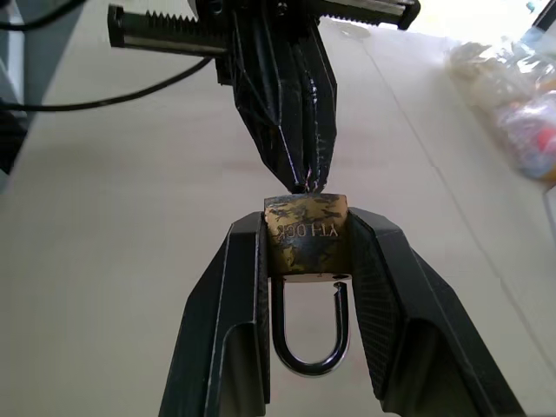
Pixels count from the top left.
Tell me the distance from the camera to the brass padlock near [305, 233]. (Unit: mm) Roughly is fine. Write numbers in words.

ninety-two millimetres

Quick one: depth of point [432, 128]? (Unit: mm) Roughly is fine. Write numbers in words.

four hundred seven millimetres

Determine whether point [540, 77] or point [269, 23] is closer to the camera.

point [269, 23]

